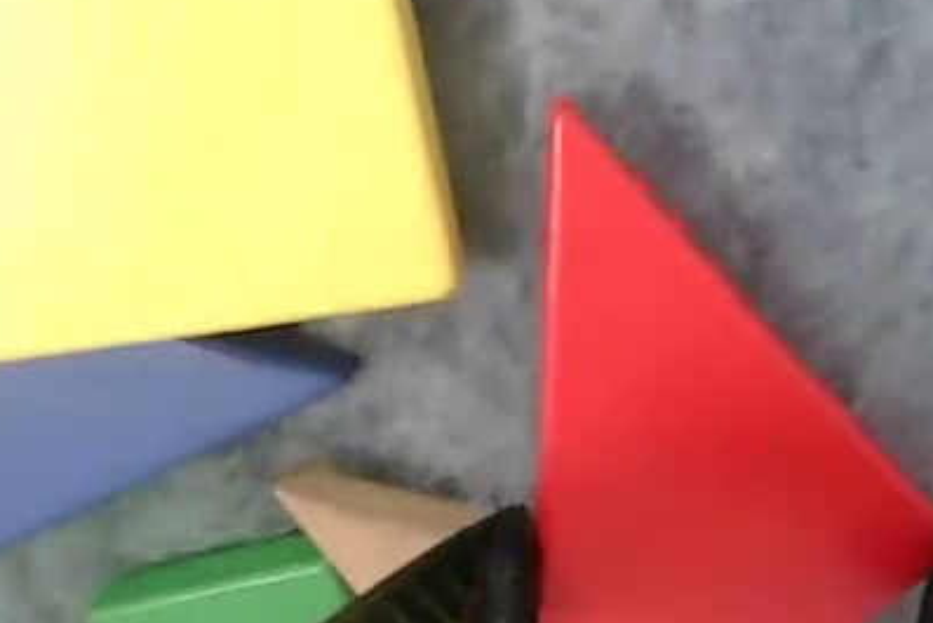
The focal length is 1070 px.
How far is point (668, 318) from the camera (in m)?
0.106
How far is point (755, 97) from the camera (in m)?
0.108
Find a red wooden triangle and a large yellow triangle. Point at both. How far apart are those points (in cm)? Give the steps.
Red wooden triangle: at (727, 520), depth: about 11.7 cm
Large yellow triangle: at (172, 132), depth: about 10.2 cm
Difference in the image plane: about 6.7 cm
Depth difference = 11.7 - 10.2 = 1.5 cm
Straight-line distance = sqrt(difference in the image plane^2 + depth difference^2) = sqrt(6.7^2 + 1.5^2) = 6.9 cm
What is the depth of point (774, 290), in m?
0.119
